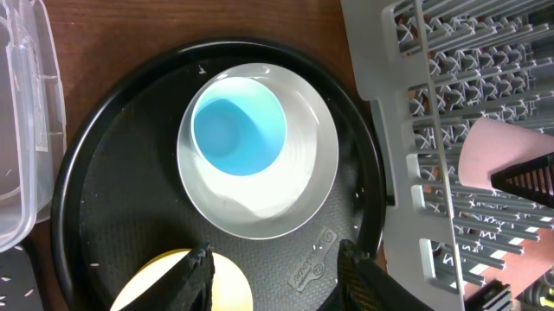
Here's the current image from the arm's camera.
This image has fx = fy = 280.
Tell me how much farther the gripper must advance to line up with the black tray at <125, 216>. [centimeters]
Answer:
13.7 cm
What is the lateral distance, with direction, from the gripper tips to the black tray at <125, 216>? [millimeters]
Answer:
140 mm left
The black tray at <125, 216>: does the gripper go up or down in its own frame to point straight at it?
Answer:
down
